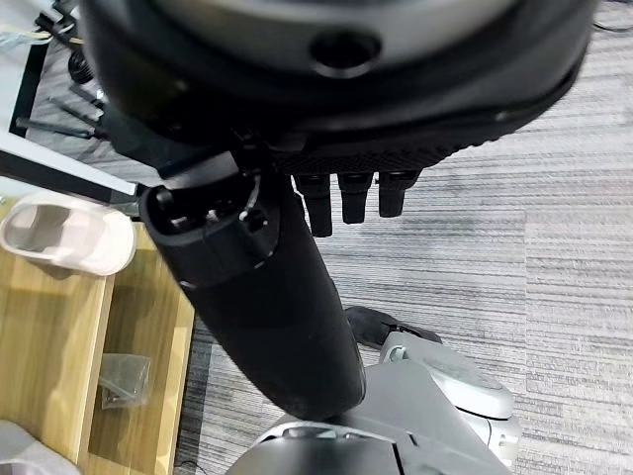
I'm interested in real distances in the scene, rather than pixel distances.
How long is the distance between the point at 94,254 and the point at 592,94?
0.840 meters

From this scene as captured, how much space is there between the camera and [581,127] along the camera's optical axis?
0.520m

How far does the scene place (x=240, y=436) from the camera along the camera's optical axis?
0.613 m

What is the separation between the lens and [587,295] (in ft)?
1.582

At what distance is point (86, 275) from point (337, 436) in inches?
19.39

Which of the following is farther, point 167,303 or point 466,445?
point 167,303

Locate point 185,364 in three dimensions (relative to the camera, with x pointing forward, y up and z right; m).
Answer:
(0.582, -0.231, -0.254)

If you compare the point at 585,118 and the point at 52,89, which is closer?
the point at 585,118

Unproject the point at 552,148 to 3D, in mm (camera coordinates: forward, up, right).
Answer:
(532, 169, 416)

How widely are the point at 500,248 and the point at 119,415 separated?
78.7cm

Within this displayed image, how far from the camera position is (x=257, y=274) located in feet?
0.233

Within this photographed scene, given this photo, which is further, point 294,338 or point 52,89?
point 52,89

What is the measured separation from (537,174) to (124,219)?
0.674 metres

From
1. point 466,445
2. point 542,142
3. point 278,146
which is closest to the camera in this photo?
point 278,146

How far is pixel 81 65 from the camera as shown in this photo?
915mm

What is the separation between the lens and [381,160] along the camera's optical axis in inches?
2.91

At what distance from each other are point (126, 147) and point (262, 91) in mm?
38

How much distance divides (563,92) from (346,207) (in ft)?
0.323

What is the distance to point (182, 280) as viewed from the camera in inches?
2.77

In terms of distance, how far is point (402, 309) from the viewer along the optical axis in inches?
22.03

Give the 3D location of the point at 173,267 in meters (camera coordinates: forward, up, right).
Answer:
(0.069, -0.005, -0.033)

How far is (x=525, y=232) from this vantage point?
523 mm

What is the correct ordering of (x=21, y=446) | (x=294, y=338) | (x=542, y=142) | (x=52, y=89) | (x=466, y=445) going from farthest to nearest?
(x=52, y=89), (x=542, y=142), (x=21, y=446), (x=466, y=445), (x=294, y=338)
